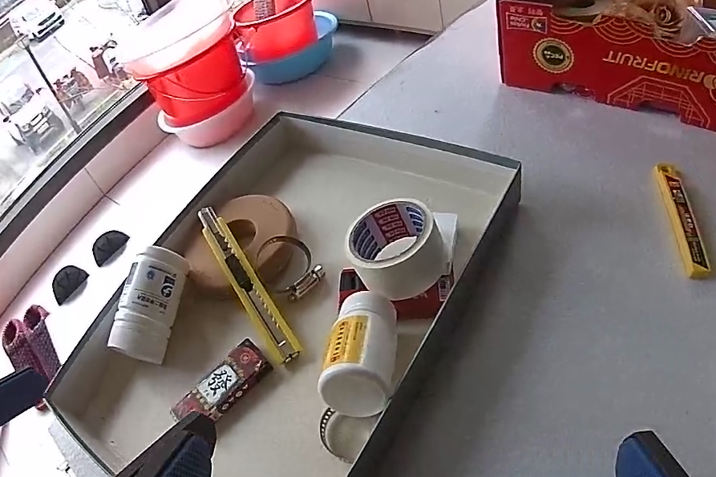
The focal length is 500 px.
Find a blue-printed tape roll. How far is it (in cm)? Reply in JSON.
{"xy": [400, 231], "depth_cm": 29.7}
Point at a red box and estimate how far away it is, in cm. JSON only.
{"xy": [609, 60], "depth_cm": 34.7}
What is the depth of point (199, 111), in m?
1.26
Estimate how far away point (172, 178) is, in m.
1.31
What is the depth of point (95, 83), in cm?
125.6
